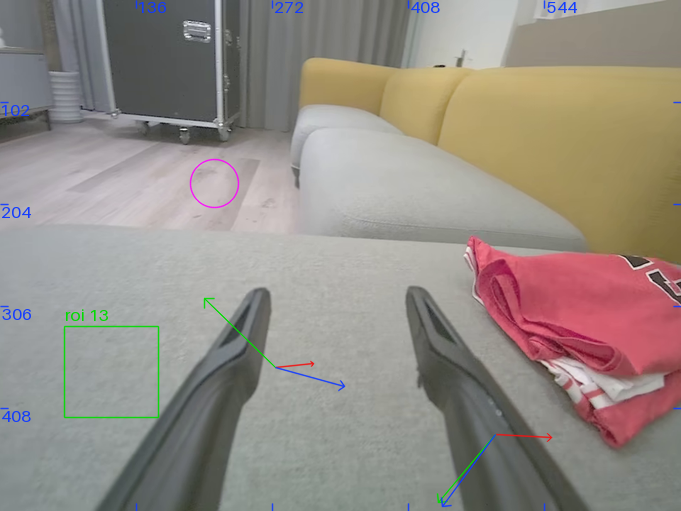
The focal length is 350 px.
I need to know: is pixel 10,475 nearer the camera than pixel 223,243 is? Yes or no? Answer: Yes.
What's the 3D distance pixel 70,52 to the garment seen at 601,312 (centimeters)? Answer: 367.7 cm.
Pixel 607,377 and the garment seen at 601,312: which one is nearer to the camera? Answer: Pixel 607,377.
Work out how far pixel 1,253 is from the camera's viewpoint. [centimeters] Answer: 31.0 cm.
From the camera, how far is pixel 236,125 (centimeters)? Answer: 333.2 cm.
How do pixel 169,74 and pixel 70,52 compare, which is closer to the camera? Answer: Pixel 169,74.
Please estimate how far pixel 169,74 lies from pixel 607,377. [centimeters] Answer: 263.2 cm.
